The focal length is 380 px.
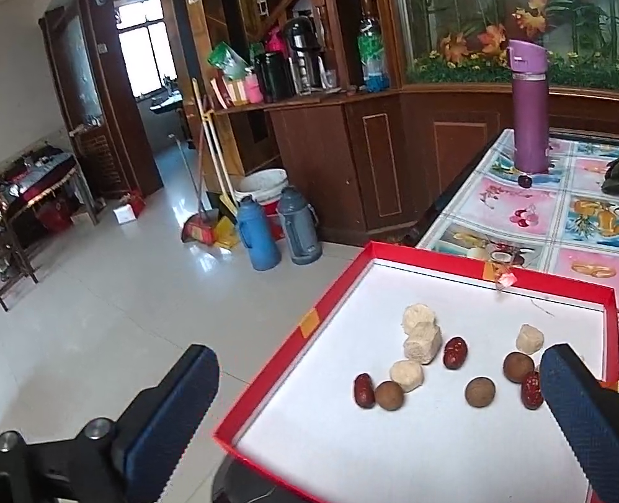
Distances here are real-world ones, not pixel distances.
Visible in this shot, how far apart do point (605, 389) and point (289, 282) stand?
1.681m

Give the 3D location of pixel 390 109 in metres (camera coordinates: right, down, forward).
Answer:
(0.322, -0.590, 1.479)

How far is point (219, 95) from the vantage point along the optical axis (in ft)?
6.131

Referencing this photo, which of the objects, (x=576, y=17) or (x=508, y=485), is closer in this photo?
(x=508, y=485)

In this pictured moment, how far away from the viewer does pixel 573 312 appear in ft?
0.958

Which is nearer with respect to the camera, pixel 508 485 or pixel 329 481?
pixel 508 485

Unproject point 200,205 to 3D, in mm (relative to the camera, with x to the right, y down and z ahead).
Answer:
(-703, -285, 2367)

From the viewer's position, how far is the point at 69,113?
374.6cm

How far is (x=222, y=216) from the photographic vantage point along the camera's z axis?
7.632 feet

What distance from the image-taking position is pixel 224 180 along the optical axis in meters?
2.171

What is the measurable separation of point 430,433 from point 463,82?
139.0 cm

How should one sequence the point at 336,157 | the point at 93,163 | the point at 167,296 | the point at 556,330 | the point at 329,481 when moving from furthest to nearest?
the point at 93,163 → the point at 167,296 → the point at 336,157 → the point at 556,330 → the point at 329,481

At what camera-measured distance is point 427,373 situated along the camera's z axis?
0.283 m

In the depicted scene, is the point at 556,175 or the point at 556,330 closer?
the point at 556,330

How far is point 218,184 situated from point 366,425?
2126 mm

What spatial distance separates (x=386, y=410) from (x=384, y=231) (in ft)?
5.077

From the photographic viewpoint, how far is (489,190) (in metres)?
0.515

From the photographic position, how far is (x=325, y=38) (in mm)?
1581

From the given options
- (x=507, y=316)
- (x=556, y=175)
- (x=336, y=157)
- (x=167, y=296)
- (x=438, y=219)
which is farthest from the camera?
(x=167, y=296)

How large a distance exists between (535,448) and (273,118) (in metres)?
1.716

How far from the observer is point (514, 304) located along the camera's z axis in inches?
12.60

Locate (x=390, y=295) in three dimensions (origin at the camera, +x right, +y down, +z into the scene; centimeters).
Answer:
(7.9, 4.4, 37.0)

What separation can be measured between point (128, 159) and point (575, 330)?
3666 millimetres
